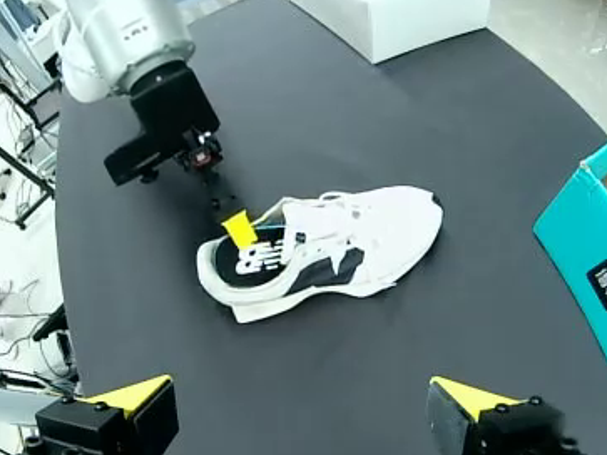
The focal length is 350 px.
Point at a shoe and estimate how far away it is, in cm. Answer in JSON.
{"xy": [328, 248], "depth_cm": 35.9}
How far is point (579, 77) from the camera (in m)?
1.417
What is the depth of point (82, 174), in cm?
60.4
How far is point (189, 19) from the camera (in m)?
0.767
